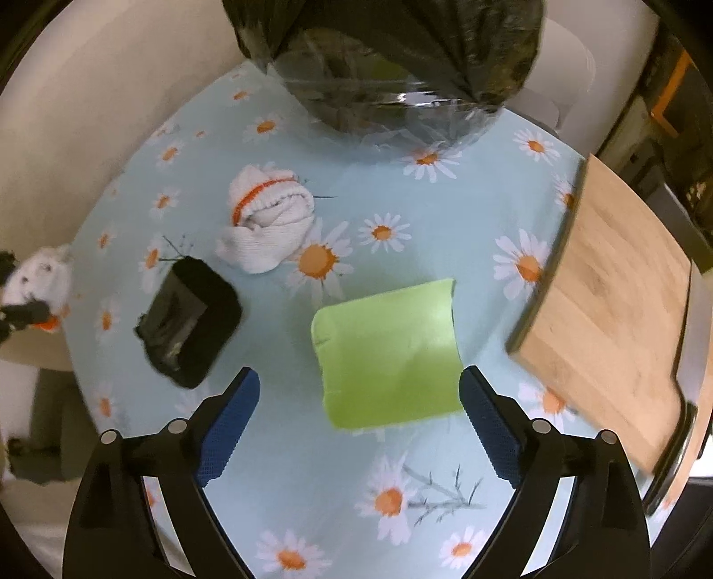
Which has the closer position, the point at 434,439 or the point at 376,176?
the point at 434,439

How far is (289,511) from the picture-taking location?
14.6cm

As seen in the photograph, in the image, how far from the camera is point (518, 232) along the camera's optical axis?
185 mm

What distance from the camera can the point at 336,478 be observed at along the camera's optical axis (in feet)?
0.499

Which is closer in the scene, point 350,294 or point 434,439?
point 434,439

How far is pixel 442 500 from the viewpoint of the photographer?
5.44 inches

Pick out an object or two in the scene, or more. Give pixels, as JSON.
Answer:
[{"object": "knife", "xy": [693, 330]}]

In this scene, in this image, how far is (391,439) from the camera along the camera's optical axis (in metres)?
0.156

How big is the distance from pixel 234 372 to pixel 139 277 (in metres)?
0.164

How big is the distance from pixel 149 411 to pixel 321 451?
165 millimetres

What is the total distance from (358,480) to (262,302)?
14.2 cm

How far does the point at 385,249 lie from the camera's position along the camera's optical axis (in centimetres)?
19.4

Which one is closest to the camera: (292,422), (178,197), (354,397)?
(354,397)

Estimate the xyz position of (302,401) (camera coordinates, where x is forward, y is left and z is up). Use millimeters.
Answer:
(170, 35, -70)

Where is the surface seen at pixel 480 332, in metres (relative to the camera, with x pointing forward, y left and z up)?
(0.168, -0.083, -0.024)

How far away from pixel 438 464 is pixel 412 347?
8.4 centimetres

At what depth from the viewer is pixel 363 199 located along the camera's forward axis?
0.209m

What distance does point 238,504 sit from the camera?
5.91 inches
